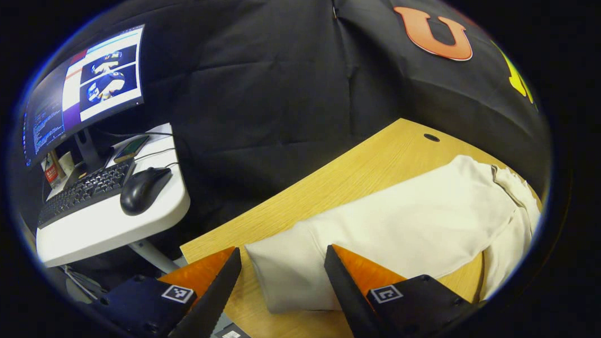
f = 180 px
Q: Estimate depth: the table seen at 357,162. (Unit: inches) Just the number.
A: 12.2
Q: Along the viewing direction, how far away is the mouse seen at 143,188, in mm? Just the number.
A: 178
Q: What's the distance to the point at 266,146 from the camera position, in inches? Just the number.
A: 27.0
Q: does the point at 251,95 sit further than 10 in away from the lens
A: yes
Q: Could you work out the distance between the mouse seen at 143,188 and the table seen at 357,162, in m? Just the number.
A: 0.348
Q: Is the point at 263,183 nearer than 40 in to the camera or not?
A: yes
